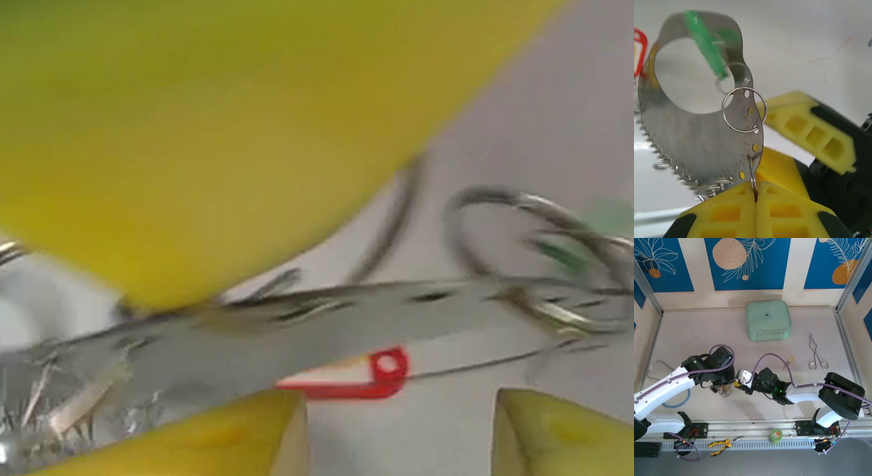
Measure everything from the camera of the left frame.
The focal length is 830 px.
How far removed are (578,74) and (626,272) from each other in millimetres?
109

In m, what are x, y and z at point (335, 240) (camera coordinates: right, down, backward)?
(0.007, 0.001, -0.275)

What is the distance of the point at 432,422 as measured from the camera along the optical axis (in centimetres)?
24.0

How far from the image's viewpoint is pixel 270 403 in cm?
8.9

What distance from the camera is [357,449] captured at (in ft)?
0.759

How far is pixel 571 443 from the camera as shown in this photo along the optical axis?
79 millimetres

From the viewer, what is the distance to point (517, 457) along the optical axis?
79 mm

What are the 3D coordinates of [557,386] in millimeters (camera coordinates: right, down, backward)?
(73, 45, -253)

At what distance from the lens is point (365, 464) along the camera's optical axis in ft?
0.752

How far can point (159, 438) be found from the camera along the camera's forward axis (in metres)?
0.082

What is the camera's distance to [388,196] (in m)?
0.292

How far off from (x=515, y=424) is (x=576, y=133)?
26.8cm

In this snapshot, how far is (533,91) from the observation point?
0.342 m

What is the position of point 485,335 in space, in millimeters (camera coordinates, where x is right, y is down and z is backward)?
(53, 30, -261)
